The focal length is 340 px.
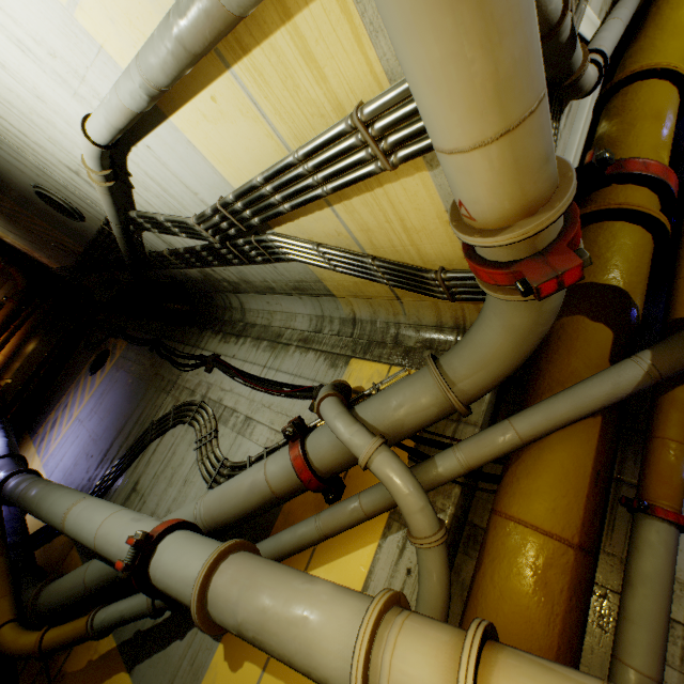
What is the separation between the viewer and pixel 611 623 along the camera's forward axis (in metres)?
2.52

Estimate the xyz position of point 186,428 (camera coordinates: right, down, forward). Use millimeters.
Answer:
(-2735, 1513, 6016)

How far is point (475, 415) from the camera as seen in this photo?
3.38 m

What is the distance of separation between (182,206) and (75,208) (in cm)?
337

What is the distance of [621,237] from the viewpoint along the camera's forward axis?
10.6ft

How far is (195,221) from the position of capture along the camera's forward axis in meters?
4.30

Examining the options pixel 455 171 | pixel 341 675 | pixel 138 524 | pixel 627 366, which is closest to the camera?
pixel 455 171

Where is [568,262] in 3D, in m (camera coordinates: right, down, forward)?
(1.19, -0.42, 1.80)

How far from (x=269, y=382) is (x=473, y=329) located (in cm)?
336

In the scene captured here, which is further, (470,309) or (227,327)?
(227,327)

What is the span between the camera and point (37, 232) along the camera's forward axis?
30.8 feet

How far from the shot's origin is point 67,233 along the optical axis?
26.6 ft

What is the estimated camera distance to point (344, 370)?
15.2 ft

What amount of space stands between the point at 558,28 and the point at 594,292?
6.59 ft

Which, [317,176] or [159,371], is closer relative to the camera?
[317,176]

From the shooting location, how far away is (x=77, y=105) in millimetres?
3438

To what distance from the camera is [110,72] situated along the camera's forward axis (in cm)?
283

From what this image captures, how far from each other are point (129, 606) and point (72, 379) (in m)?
9.66

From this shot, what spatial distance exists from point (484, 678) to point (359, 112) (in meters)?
3.01

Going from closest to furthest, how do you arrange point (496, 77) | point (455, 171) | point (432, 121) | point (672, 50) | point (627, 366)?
point (496, 77) < point (432, 121) < point (455, 171) < point (627, 366) < point (672, 50)

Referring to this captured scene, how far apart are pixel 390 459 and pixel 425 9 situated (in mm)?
2628

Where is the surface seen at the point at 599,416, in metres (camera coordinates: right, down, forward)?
(2.01, 0.58, 2.67)
